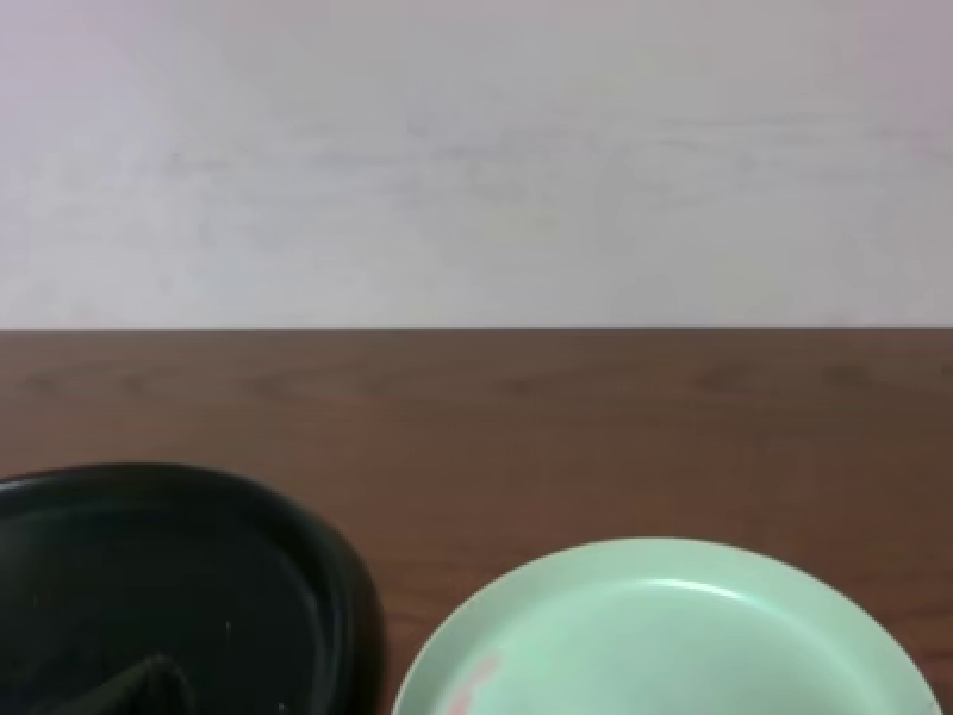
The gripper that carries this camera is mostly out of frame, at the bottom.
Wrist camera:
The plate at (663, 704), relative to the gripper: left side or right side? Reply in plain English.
To bring the tool in line with the plate at (663, 704), nudge it right.
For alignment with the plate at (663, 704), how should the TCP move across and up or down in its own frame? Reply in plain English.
To line the gripper up with the plate at (663, 704) in its own frame, it should move 2 inches to the right and 6 inches down.
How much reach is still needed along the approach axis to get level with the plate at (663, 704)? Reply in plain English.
Ignoring sideways offset, the plate at (663, 704) is ahead of the fingertips along the tool axis by 6 inches.
